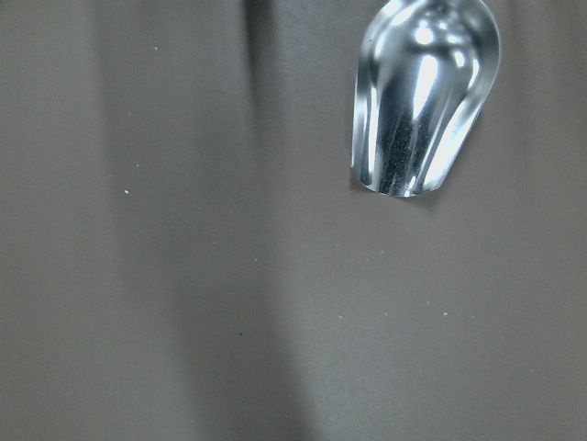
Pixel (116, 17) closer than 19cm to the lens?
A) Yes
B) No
B

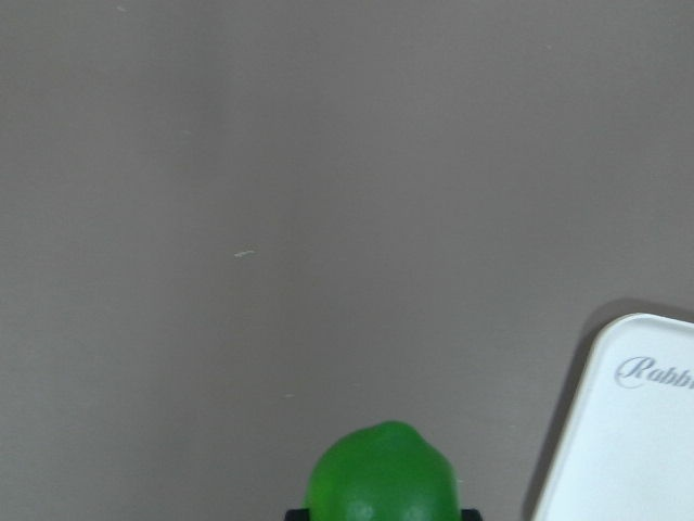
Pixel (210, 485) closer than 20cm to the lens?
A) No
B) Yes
A

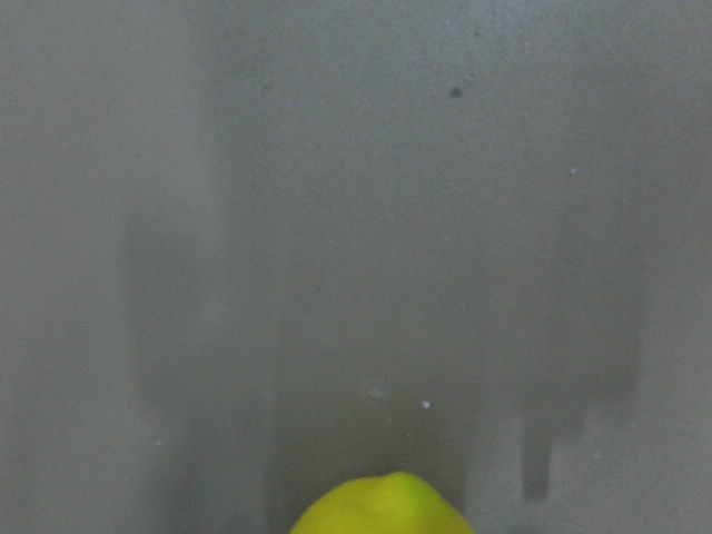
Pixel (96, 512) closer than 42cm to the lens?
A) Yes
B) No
A

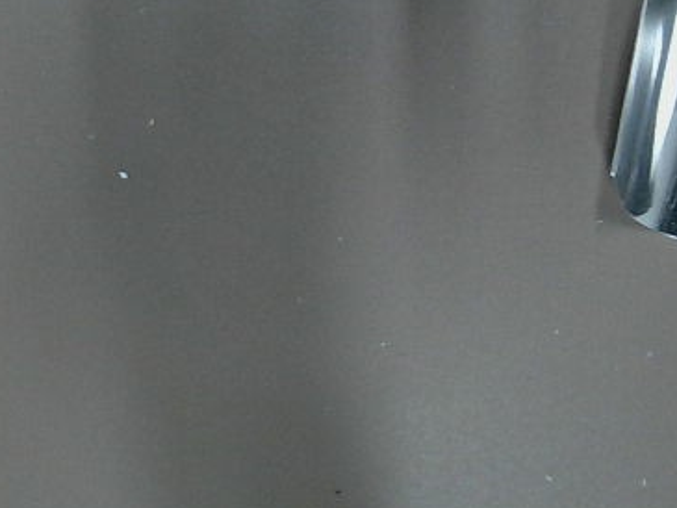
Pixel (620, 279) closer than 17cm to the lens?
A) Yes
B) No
B

